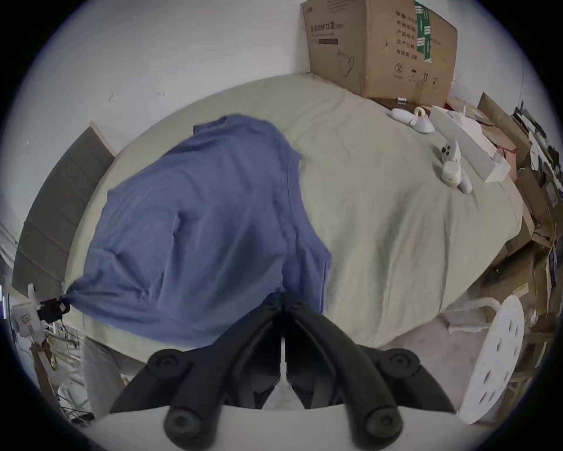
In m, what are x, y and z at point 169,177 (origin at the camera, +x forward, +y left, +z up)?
(0.307, 0.248, 0.108)

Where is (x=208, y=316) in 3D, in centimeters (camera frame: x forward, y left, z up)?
(16.9, 8.6, -10.8)

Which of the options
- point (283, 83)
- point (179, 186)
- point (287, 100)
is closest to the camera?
point (179, 186)

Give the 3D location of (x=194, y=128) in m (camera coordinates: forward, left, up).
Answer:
(0.347, 0.226, 0.251)

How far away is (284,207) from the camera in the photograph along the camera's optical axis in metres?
0.23

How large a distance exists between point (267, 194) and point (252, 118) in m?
0.23

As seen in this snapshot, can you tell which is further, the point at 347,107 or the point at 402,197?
the point at 347,107

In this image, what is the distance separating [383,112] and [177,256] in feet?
1.98

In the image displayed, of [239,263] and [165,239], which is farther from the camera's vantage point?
[165,239]

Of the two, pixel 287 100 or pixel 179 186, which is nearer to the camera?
pixel 179 186

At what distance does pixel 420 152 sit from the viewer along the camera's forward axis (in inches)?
10.14

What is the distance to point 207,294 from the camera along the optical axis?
182mm

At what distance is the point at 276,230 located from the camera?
21.4cm

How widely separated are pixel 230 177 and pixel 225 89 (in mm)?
902

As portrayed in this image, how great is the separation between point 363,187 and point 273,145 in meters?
0.18

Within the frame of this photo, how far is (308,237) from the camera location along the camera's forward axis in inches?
7.87

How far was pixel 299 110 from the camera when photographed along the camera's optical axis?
388mm

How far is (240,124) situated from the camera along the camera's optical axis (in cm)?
32.5

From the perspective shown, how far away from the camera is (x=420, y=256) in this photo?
164mm

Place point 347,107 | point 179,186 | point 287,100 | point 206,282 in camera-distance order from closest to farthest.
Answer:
point 206,282, point 179,186, point 347,107, point 287,100

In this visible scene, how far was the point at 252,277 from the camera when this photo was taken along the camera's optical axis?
0.611 ft

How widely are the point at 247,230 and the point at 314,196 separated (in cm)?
10.6

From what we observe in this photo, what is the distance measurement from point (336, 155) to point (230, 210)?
8.10 inches
